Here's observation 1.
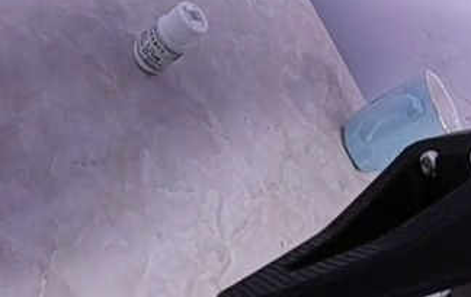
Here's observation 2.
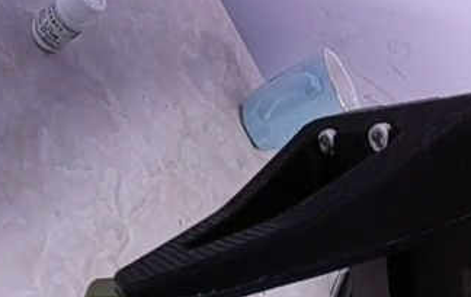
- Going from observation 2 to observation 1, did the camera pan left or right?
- Left.
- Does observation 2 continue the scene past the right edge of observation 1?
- Yes.
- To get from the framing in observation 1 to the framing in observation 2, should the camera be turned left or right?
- Right.
